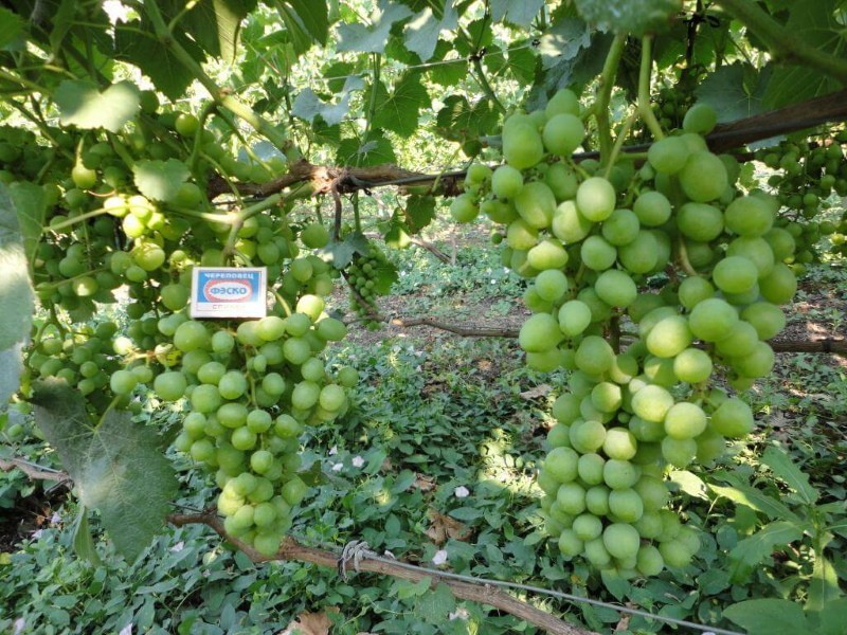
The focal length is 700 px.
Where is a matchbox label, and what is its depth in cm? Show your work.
Pixel: (229, 292)
Opposite edges: (192, 292), (266, 292)
Span in pixels = 266 - 192 = 74 px
Real span ~ 4.8 cm
Distance from the camera = focal length * real span / span in pixels = 700 * 4.8 / 74 = 45.4 cm
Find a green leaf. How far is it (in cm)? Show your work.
Pixel: (108, 465)
Opposite edges: (44, 382), (159, 530)
Span in pixels = sqrt((159 - 44)**2 + (530 - 382)**2) = 187 px
Real span ~ 14.2 cm
Distance from the camera = focal length * real span / span in pixels = 700 * 14.2 / 187 = 53.2 cm
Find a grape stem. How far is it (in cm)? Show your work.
Pixel: (607, 96)
Opposite edges: (600, 162), (616, 35)
Span in pixels = sqrt((616 - 600)**2 + (162 - 35)**2) = 128 px
Real span ~ 6.9 cm
Distance from the camera = focal length * real span / span in pixels = 700 * 6.9 / 128 = 37.7 cm
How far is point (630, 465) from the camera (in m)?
0.38
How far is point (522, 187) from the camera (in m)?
0.37
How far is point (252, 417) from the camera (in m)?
0.45
